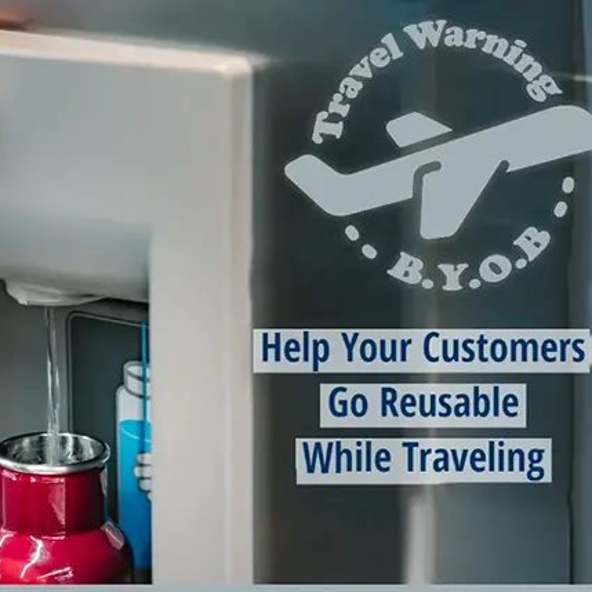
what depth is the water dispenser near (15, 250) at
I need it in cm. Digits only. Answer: 110.7
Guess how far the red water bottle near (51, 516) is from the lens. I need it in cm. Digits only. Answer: 116.1
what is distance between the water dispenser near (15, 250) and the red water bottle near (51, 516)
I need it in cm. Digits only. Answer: 13.4
